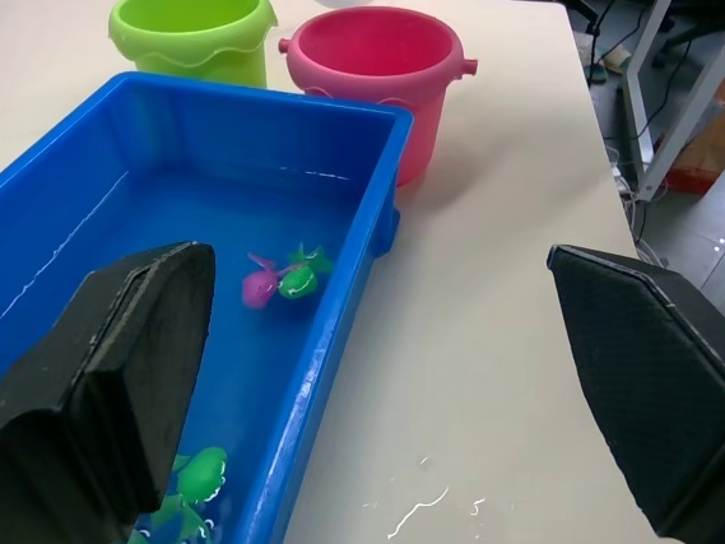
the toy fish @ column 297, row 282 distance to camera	27 centimetres
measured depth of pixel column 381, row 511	22 centimetres
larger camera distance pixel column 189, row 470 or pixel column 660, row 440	pixel column 189, row 470
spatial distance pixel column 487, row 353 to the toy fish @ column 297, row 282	11 centimetres
